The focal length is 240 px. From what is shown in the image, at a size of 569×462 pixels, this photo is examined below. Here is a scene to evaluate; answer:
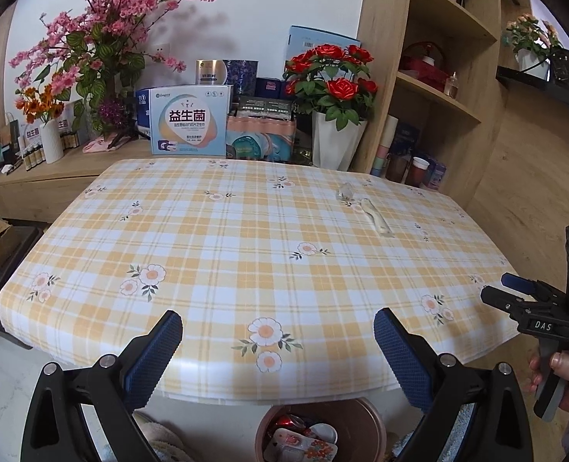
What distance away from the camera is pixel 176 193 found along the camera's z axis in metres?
0.46

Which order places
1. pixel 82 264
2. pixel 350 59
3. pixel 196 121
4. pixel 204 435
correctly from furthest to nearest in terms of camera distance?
pixel 196 121 → pixel 350 59 → pixel 204 435 → pixel 82 264

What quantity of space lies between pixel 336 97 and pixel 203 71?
0.47 m

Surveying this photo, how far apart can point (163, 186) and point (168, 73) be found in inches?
26.81

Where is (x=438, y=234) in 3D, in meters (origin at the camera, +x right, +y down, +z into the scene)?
(0.388, 0.004, 0.510)

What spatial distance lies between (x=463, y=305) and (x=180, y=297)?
461 mm

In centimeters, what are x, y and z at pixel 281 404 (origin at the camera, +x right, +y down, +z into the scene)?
(-0.2, 18.8, 20.9)

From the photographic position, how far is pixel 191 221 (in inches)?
15.51

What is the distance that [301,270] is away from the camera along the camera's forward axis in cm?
34.4

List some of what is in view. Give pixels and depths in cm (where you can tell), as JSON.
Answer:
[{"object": "brown bin", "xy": [371, 419], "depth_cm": 35.4}, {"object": "trash", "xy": [303, 448]}]

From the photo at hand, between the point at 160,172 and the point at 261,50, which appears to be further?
the point at 261,50

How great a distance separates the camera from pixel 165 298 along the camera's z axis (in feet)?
0.86

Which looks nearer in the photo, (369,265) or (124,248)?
(124,248)

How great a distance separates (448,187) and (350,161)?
0.46 meters

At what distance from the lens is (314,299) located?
0.30 m

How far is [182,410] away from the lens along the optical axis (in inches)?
19.20

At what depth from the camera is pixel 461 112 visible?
2.055 feet

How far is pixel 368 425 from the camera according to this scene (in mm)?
359
